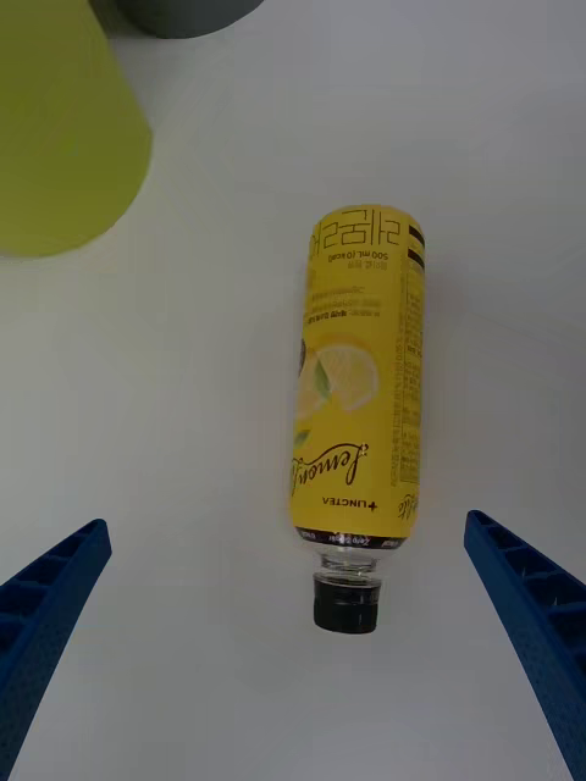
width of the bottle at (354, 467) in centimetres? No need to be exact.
6 cm
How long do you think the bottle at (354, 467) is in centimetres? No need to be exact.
20 cm
